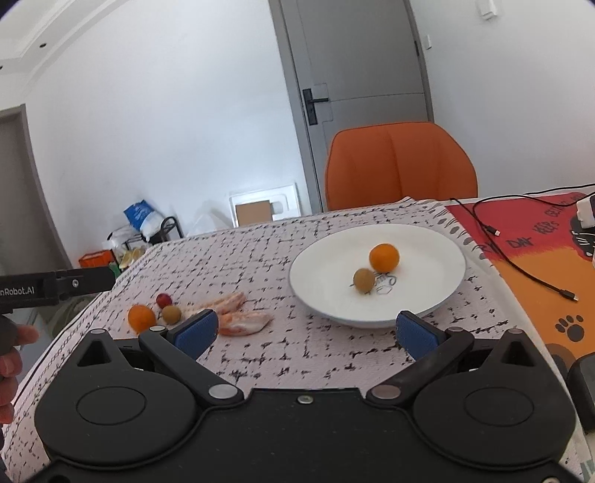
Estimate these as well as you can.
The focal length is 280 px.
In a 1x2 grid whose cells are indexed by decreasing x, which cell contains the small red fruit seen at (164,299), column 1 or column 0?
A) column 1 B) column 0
A
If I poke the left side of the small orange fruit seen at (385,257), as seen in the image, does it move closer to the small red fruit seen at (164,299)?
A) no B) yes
A
